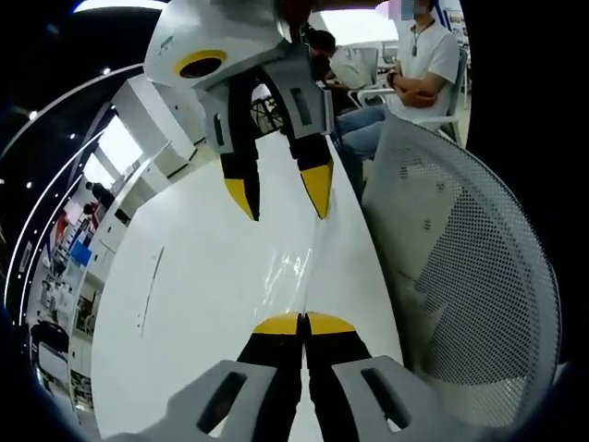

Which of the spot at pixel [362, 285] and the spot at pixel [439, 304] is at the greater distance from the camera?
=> The spot at pixel [362, 285]
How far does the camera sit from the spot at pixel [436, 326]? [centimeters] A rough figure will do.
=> 16 centimeters
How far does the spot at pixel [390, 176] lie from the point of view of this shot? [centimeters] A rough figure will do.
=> 26 centimeters
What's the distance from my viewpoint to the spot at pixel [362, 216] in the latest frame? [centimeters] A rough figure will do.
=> 33 centimeters
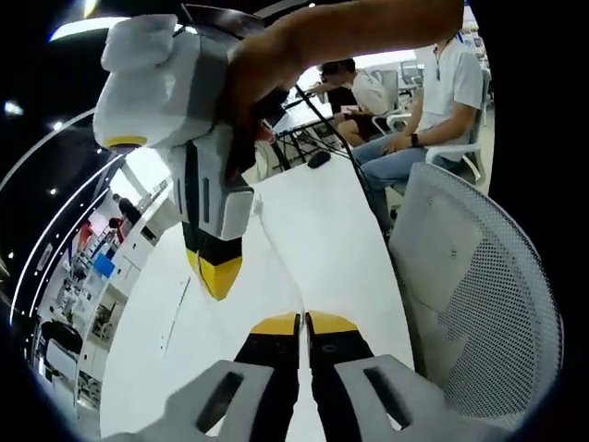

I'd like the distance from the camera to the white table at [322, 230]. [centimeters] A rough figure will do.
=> 45 centimeters
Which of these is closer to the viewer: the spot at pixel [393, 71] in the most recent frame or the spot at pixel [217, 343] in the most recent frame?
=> The spot at pixel [217, 343] in the most recent frame
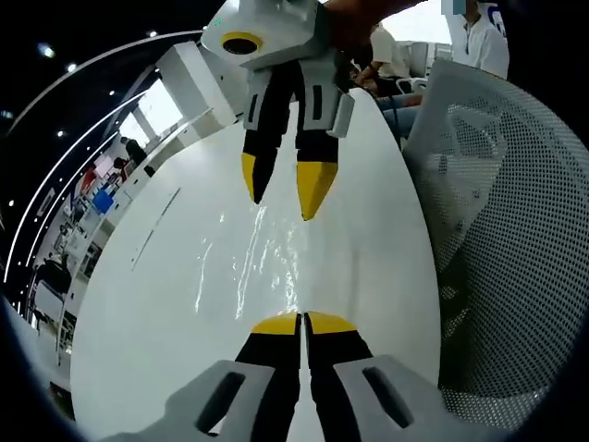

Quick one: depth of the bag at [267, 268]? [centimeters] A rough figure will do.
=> 22 centimeters
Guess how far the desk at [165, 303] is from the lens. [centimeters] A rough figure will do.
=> 25 centimeters
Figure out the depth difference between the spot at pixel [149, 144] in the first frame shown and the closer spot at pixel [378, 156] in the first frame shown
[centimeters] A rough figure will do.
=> 270 centimeters
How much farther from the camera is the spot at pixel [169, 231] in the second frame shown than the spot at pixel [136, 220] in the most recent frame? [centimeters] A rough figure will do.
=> 50 centimeters
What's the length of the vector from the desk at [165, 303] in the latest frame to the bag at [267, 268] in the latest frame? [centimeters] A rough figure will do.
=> 20 centimeters
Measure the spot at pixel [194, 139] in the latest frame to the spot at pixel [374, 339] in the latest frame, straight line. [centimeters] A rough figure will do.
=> 322 centimeters
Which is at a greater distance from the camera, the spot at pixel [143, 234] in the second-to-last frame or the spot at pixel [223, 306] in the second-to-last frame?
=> The spot at pixel [143, 234] in the second-to-last frame
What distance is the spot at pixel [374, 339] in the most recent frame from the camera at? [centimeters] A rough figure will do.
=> 13 centimeters
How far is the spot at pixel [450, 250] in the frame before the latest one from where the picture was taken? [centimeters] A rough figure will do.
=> 18 centimeters
